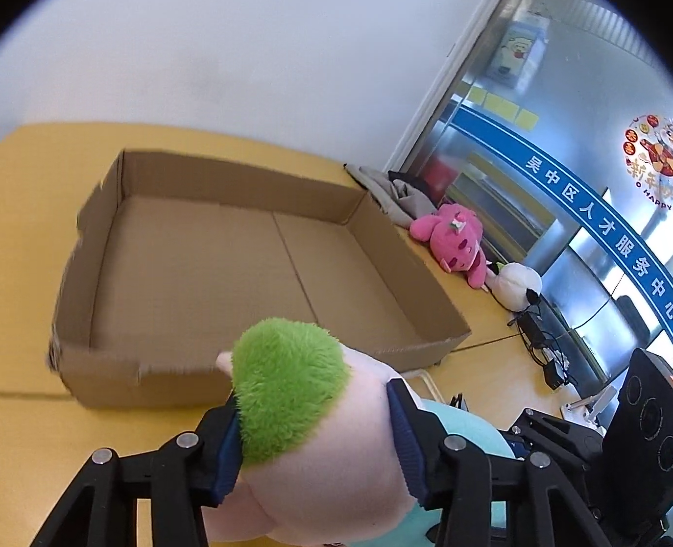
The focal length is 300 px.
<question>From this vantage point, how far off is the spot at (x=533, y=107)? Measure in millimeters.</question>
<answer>755 mm</answer>
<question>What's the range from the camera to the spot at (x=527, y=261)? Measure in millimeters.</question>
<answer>805 mm</answer>
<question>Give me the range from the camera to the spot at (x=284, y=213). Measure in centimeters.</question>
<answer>50.5 cm</answer>
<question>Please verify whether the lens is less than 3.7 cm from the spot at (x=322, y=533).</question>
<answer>no</answer>
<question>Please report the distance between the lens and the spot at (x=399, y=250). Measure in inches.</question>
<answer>18.7 in</answer>
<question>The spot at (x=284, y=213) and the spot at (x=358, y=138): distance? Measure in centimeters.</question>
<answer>60.4 cm</answer>
